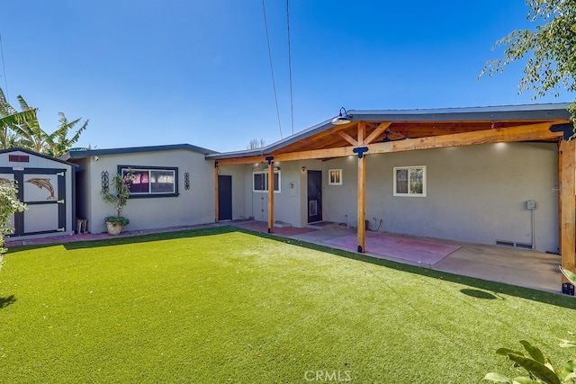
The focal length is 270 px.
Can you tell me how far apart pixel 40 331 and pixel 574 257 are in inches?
290

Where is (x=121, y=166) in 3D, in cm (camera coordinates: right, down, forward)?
(-606, -92, 988)

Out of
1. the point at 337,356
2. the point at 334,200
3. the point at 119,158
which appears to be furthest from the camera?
the point at 334,200

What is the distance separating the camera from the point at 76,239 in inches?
330

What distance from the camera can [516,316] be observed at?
358 cm

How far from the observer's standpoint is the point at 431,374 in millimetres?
2506

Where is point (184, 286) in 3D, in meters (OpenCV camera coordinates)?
(-1.77, 1.62, 4.64)

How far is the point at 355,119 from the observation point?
20.5ft

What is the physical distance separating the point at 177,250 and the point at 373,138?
571 centimetres

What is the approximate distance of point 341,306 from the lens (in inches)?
153

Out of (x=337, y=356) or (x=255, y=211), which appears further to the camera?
(x=255, y=211)

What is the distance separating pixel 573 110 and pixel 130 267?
7.03 metres

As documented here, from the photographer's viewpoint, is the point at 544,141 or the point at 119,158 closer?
the point at 544,141

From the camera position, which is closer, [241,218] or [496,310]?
[496,310]

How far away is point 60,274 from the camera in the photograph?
5.14m

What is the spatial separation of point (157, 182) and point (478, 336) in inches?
427

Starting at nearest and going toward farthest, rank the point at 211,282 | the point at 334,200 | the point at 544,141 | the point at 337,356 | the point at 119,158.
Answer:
the point at 337,356
the point at 211,282
the point at 544,141
the point at 119,158
the point at 334,200

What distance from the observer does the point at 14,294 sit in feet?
13.9

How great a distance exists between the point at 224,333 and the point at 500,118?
16.6 feet

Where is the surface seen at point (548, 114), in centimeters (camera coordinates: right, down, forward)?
(370, -110, 385)

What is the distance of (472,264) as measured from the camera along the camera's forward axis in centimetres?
595

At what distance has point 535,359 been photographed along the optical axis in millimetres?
1317

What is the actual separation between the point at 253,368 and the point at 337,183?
31.3 feet
